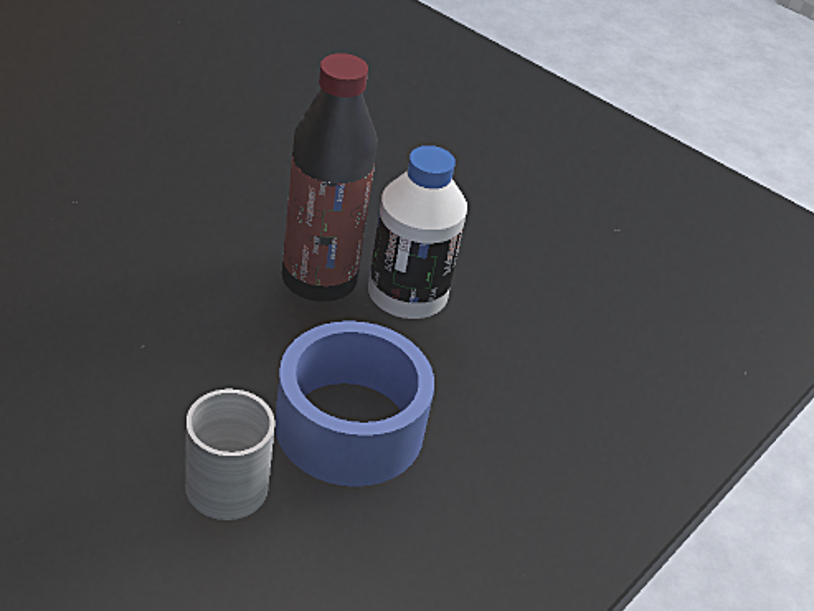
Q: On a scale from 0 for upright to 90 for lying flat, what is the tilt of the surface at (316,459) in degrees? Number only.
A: 0
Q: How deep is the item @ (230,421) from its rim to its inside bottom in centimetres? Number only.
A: 5.6
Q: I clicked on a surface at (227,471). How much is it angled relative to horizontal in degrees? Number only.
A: 90
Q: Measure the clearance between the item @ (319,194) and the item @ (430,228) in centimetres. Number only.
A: 0.8
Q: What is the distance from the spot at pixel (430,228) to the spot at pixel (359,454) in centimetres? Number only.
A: 16.7
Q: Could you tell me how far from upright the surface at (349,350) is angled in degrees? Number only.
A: 0
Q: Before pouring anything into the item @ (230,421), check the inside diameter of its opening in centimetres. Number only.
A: 4.5
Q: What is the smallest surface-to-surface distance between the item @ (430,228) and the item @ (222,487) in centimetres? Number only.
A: 16.7
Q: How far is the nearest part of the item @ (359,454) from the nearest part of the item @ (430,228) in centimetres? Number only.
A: 6.4
